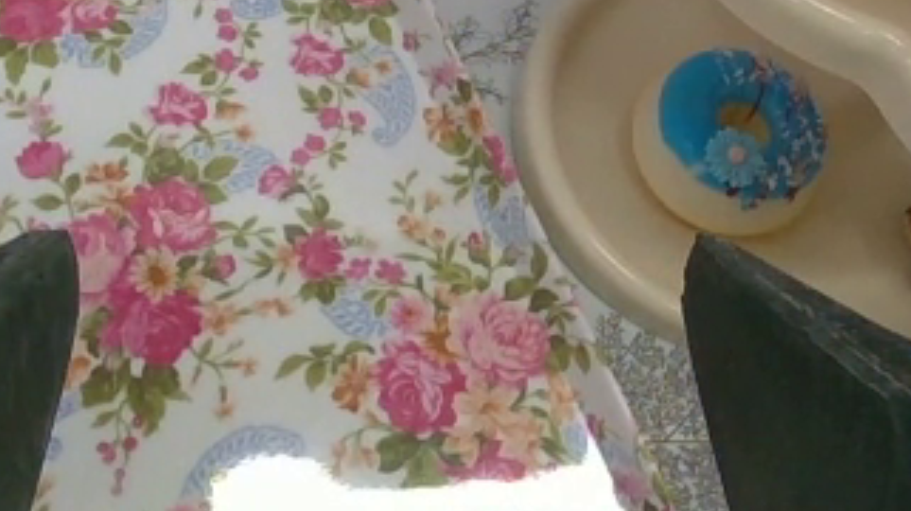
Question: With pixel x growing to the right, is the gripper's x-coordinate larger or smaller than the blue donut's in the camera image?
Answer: smaller

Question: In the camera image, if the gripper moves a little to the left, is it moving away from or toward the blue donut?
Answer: away from

